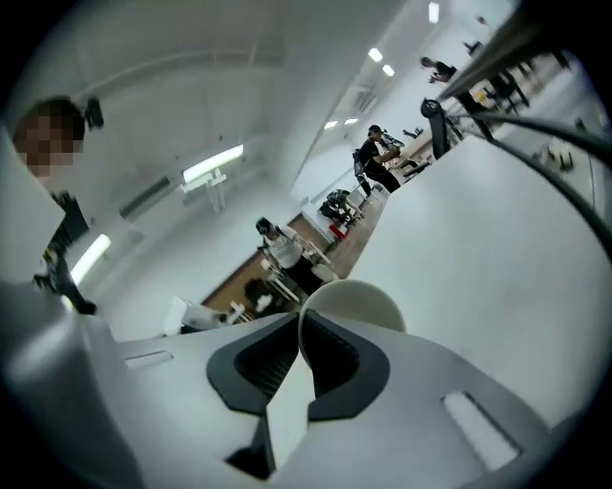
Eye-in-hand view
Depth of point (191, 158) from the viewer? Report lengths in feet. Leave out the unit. 6.3
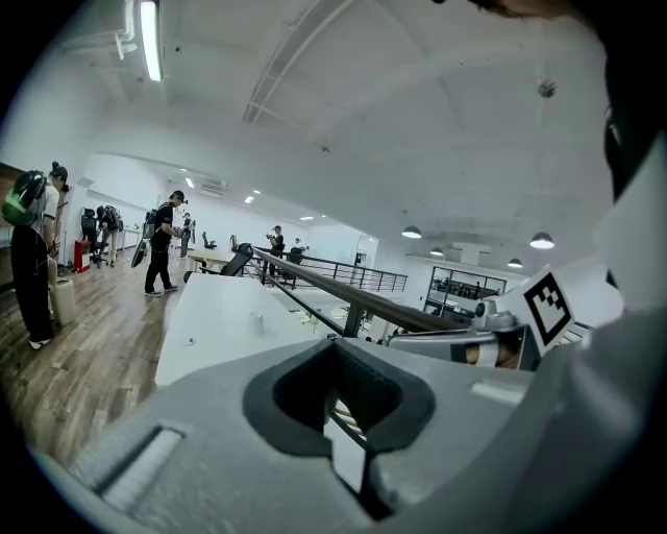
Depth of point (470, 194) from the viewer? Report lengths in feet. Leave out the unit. 9.9
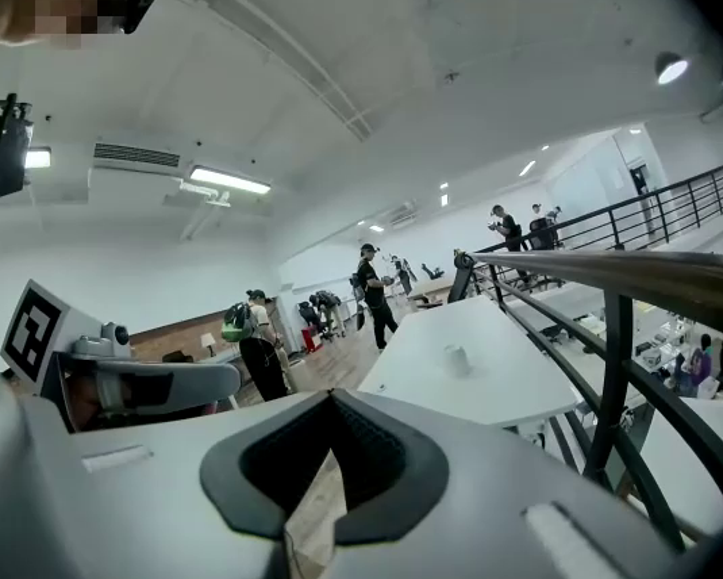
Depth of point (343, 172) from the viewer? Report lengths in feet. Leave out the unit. 10.9
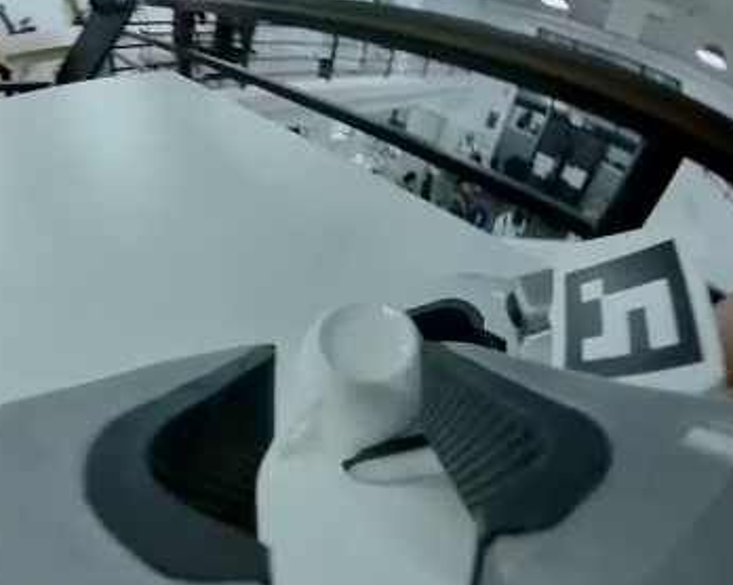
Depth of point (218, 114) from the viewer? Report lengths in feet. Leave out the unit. 1.7
